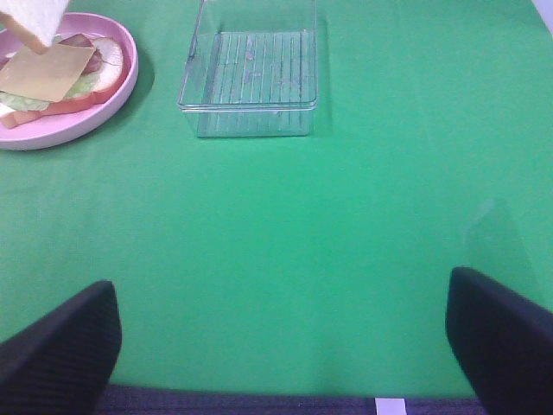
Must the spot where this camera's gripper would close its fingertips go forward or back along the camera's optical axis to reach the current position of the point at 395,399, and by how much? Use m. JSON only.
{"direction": "forward", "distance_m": 0.176}

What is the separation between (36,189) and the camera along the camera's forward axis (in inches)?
16.44

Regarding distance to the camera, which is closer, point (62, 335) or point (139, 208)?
point (62, 335)

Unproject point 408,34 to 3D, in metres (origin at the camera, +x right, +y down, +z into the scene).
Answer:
(0.156, -0.186, 0.516)

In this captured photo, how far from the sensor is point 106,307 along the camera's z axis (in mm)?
111

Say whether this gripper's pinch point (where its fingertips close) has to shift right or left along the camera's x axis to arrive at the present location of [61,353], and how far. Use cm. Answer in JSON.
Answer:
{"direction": "left", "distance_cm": 4.5}

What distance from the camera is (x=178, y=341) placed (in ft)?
1.073

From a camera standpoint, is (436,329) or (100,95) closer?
(436,329)

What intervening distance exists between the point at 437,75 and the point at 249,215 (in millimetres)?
263

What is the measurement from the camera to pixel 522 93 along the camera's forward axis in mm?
449

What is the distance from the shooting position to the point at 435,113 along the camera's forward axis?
0.441 m

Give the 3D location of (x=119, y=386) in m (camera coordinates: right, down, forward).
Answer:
(-0.112, 0.140, 0.312)

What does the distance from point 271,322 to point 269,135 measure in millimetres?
190

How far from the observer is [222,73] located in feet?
1.619

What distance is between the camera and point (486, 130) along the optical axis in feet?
1.393

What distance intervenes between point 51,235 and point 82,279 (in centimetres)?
5.8

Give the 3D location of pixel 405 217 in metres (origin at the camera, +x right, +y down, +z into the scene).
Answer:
(0.112, 0.023, 0.375)

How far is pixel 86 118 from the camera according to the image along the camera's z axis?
42.9cm

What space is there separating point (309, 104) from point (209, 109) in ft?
0.311

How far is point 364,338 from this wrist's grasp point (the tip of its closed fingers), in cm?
22.3

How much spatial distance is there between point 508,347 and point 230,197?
320mm

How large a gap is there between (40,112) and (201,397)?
1.098ft

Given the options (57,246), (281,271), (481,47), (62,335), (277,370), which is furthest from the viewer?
(481,47)

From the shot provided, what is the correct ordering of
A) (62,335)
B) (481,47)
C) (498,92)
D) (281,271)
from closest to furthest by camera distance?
1. (62,335)
2. (281,271)
3. (498,92)
4. (481,47)

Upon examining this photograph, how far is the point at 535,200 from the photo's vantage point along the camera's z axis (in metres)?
0.377

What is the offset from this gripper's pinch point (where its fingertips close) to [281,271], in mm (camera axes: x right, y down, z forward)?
(4, 35, 233)

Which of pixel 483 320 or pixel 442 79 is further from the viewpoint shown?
pixel 442 79
